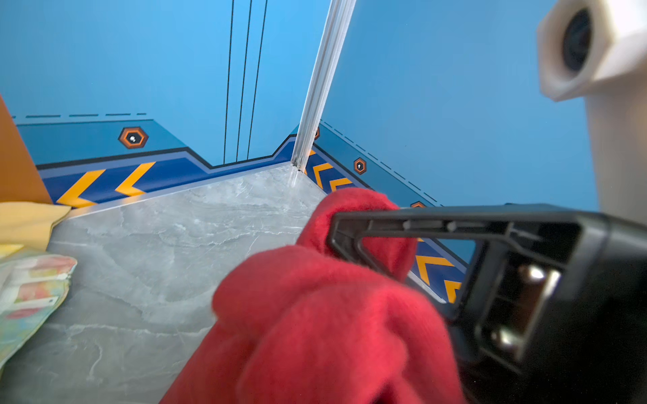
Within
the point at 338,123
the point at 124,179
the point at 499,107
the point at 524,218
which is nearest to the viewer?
the point at 524,218

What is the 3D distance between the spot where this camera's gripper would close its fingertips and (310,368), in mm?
42

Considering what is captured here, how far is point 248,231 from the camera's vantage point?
49.7cm

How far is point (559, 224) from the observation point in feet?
0.21

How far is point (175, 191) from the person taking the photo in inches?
20.86

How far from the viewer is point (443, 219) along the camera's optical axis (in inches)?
3.26

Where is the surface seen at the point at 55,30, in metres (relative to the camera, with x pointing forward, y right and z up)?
(0.304, -0.353, 0.212)

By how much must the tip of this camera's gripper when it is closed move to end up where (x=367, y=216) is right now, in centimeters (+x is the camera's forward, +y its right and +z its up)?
(0.2, 2.2, 4.4)

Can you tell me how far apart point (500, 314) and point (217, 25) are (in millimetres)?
553

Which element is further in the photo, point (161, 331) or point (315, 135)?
point (315, 135)

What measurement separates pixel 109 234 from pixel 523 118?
2.491 feet

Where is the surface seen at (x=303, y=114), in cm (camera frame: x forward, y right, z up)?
(72.2, -4.4, 24.9)

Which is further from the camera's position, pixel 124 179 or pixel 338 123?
pixel 338 123

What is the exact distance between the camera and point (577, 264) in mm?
61

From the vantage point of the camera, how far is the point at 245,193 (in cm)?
58.5

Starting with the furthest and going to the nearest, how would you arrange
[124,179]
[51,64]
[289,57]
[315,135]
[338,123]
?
[315,135] → [338,123] → [289,57] → [124,179] → [51,64]

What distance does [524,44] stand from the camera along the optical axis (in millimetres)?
380

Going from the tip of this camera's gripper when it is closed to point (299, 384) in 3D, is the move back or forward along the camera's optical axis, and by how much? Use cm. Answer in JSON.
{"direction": "back", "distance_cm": 4.1}

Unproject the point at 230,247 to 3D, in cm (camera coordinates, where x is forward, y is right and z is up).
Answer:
(45.5, -17.4, -9.3)

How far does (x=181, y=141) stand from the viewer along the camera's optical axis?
19.93 inches

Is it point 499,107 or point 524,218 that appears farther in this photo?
point 499,107

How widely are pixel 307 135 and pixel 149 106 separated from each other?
432 mm

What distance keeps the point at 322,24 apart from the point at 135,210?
59.8cm

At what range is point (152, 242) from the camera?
41.3 centimetres

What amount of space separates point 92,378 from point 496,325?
410 mm

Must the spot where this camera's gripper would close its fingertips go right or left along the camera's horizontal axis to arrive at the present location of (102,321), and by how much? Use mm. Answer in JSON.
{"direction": "left", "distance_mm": 293}

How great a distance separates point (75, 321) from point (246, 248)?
247 millimetres
